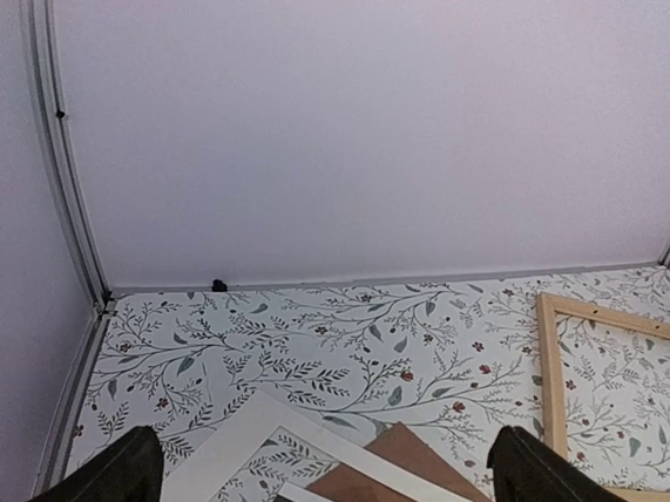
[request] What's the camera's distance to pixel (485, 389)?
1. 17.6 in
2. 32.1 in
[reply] 1
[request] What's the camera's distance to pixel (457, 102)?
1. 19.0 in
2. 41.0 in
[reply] 1
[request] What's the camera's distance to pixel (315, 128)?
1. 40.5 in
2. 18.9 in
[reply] 2
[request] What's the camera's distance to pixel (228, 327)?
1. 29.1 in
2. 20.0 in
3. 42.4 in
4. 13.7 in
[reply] 2
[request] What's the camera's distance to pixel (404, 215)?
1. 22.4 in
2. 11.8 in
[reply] 1
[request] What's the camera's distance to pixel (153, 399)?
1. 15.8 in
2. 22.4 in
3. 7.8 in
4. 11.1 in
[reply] 1
